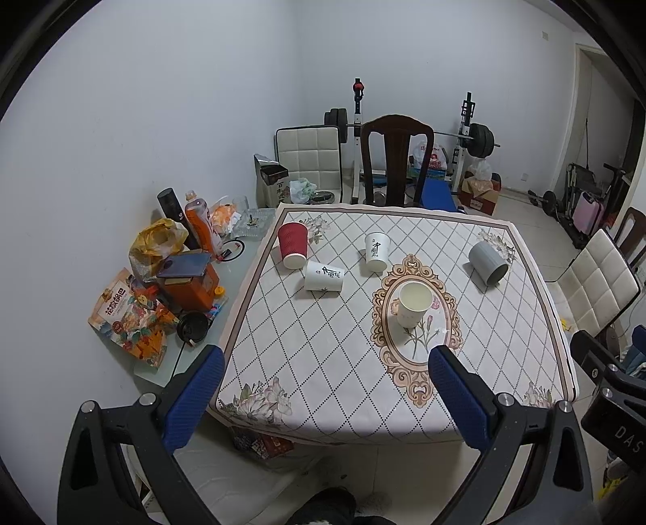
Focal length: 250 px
The physical width of the white printed cup at (326,278) comes out to 2.3 inches.
The camera is separated from the diamond-pattern cloth at (301,338) by 20.2 inches.
To fit around the red cup at (292,234), the fingers should spread 2.8 inches.
Between the grey cup at (485,259) and the diamond-pattern cloth at (301,338), the distance is 19.4 inches.
Going by longest dimension, the larger of the white printed cup at (326,278) and the red cup at (292,234) is the red cup.
The 3D distance between the white printed cup at (326,278) and the red cup at (292,234) comes to 6.4 inches.
